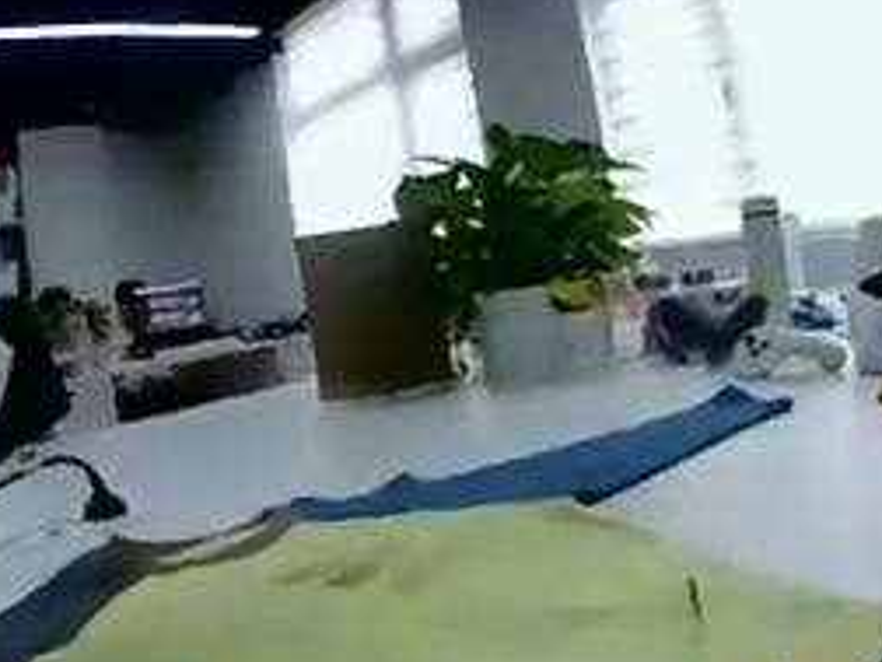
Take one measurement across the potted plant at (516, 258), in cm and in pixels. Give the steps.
Real span ≈ 30.6 cm
Opposite edges: (444, 293), (634, 203)
Apparent span = √((634 − 444)² + (293 − 203)²) = 210 px
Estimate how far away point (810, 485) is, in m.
0.40
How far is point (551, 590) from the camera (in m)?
0.33
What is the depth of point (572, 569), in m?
0.35
